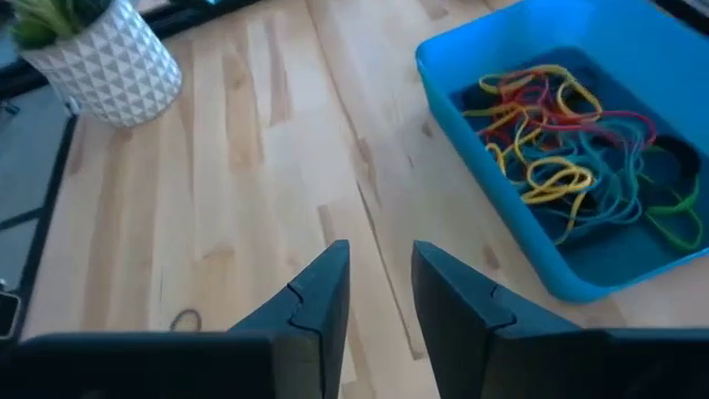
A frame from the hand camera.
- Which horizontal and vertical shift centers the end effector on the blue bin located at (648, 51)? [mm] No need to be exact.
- Right: 241 mm / up: 65 mm
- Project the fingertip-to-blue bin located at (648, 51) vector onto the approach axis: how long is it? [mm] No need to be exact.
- Approximately 233 mm
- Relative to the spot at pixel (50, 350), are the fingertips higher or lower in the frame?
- Higher
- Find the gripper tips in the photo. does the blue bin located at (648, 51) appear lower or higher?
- Higher
